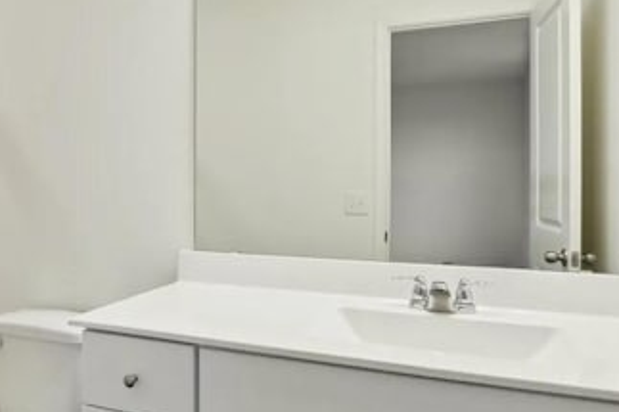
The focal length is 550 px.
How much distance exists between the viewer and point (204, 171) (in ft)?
5.53

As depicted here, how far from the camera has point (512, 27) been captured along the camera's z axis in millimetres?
1477

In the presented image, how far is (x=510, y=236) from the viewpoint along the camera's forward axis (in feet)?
4.93

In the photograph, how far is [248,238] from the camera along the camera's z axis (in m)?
1.67

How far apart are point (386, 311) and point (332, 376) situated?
38 cm

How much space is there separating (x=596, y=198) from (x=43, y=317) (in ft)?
5.23

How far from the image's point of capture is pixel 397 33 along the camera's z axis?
1552 mm

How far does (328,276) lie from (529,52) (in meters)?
0.77

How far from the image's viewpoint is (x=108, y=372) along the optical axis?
1187 millimetres

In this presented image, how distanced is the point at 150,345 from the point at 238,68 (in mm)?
888

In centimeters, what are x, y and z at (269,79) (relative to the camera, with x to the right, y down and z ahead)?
(-13, -38, 164)

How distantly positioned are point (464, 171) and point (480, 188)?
6cm

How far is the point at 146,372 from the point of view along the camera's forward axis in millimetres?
1159

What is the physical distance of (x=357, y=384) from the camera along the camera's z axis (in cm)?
105

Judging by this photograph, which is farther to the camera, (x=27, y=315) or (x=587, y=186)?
(x=27, y=315)

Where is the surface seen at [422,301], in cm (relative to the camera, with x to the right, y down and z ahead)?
(27, 24, 145)

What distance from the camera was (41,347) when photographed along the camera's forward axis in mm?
1598

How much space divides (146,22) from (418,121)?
91 centimetres

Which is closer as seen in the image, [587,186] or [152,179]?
[587,186]

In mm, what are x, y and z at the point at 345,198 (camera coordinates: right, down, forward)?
(89, -24, 1595)
